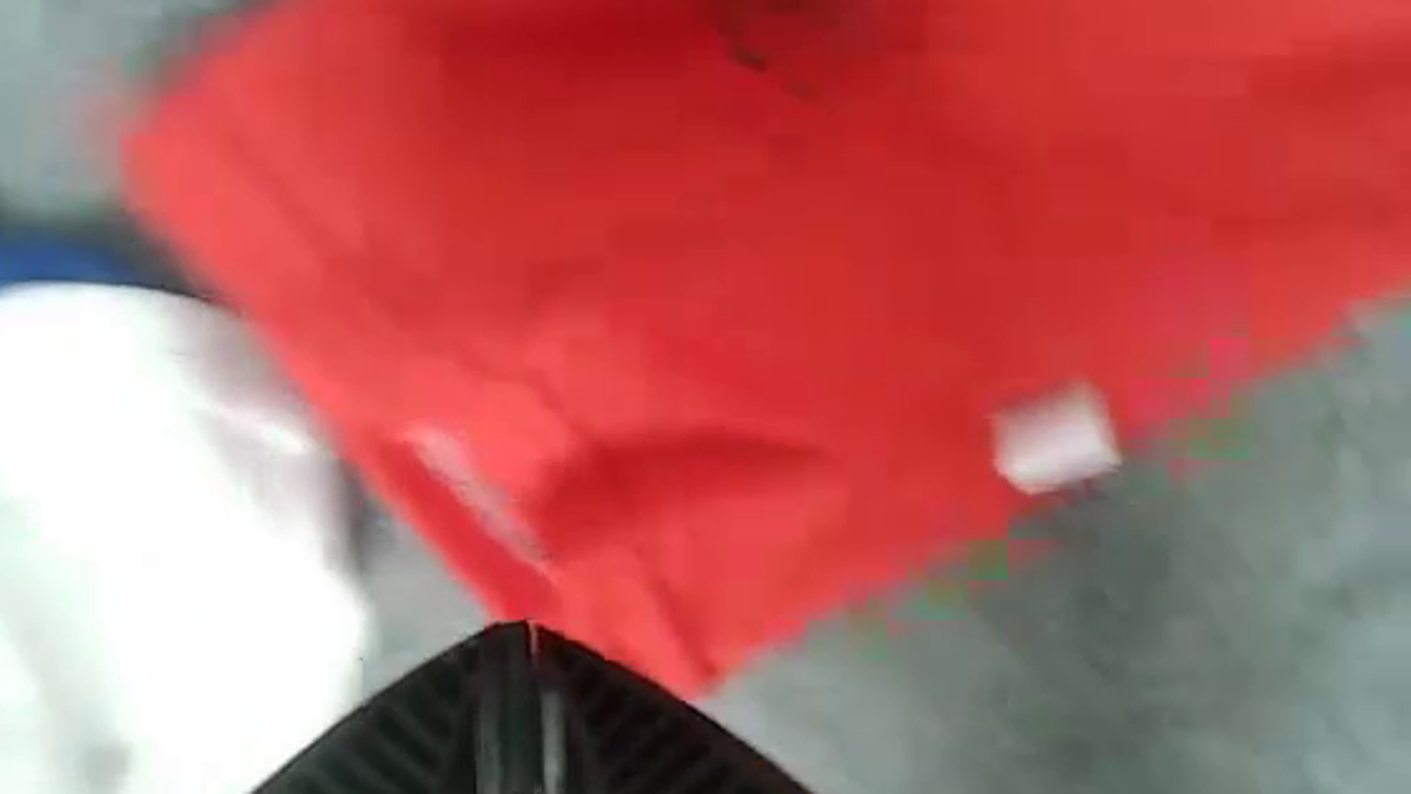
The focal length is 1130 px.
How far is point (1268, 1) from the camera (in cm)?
17.2
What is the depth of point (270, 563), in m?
0.178
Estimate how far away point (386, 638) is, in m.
0.215
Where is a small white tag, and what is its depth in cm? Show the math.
Pixel: (1051, 442)
Endpoints: (993, 462), (1111, 423)
Apparent span = sqrt((1111 - 993)^2 + (462 - 423)^2) = 124 px
True span: about 2.1 cm
Distance = focal length * true span / apparent span = 1130 * 2.1 / 124 = 19.1 cm
